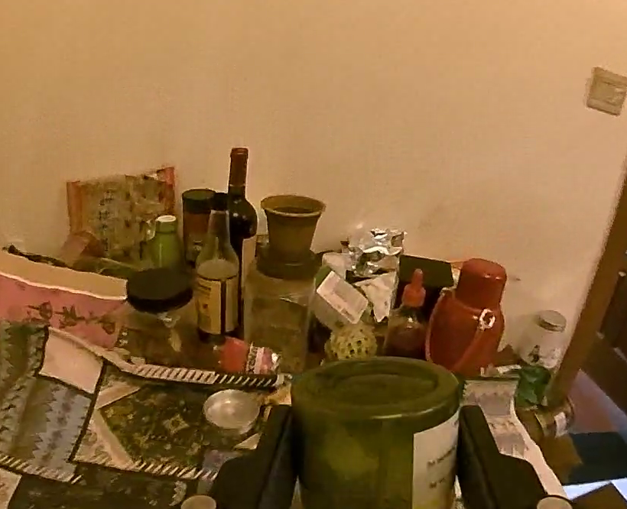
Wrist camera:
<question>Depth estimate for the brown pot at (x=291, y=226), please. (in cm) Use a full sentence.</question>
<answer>The camera depth at the brown pot at (x=291, y=226) is 59 cm.</answer>
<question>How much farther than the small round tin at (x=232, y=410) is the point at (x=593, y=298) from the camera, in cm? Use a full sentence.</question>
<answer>The depth gap between the small round tin at (x=232, y=410) and the farther point at (x=593, y=298) is 39 cm.</answer>
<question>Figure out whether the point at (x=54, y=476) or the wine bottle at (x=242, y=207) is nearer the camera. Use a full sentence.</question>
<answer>Weighing the wine bottle at (x=242, y=207) against the point at (x=54, y=476) for camera distance, the nearer is the point at (x=54, y=476).</answer>
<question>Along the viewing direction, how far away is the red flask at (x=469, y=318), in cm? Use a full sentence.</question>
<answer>From the lens, the red flask at (x=469, y=318) is about 58 cm away.</answer>
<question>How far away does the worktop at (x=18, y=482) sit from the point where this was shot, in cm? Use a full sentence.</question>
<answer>Seen from the camera, the worktop at (x=18, y=482) lies at a depth of 41 cm.</answer>
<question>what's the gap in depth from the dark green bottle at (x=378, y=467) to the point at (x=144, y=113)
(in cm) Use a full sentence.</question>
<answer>Depth-wise, the point at (x=144, y=113) exceeds the dark green bottle at (x=378, y=467) by 71 cm.</answer>
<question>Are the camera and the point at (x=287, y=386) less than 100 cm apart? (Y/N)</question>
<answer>Y</answer>
